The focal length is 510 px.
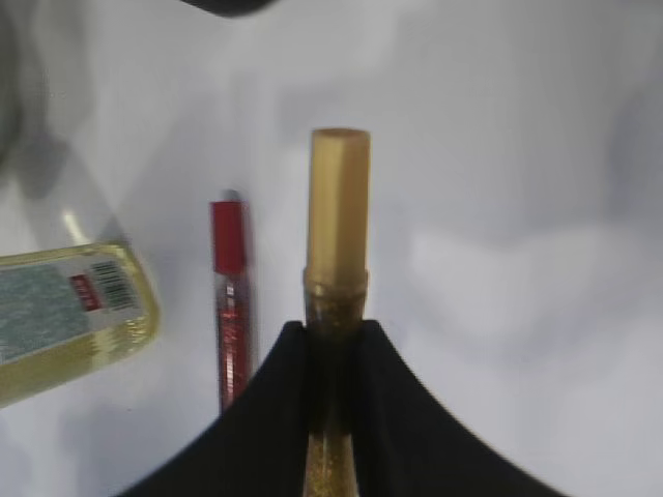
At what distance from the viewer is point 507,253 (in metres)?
0.186

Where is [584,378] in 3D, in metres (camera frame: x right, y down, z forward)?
(0.088, 0.052, 0.179)

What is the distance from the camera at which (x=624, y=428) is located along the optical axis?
0.175 meters

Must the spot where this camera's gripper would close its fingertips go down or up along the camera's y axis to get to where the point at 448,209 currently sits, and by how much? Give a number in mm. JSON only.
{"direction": "up", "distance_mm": 33}

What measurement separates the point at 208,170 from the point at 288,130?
48mm

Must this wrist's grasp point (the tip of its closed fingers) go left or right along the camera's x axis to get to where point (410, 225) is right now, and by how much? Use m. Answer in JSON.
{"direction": "right", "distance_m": 0.032}

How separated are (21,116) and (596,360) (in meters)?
0.322

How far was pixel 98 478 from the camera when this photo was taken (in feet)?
1.028

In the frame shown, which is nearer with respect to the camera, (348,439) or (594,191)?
(348,439)

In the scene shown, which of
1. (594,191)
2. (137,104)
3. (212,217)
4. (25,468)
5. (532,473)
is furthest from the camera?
(25,468)

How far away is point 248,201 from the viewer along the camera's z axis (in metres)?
0.236

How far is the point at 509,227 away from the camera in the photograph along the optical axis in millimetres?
184

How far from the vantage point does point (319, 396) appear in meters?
0.107

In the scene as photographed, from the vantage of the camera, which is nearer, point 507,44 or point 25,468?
point 507,44

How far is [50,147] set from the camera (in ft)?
0.966

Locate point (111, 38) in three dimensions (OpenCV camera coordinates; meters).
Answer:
(-0.113, -0.096, 0.260)

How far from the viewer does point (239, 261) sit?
0.233m

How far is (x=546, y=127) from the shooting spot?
0.572 ft

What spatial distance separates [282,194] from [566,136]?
116 millimetres

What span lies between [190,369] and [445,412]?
21.3 cm

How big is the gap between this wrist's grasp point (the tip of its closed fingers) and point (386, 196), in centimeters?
9.4

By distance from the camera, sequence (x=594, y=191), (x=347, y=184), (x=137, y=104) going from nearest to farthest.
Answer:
(x=347, y=184), (x=594, y=191), (x=137, y=104)

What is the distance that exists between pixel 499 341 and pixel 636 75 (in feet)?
0.330

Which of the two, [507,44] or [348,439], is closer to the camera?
[348,439]

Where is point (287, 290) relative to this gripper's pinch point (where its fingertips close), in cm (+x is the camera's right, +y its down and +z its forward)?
(-2.0, 0.3, 11.1)

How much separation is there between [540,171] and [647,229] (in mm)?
38

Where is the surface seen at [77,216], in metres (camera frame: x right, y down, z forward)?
(-0.146, -0.007, 0.292)
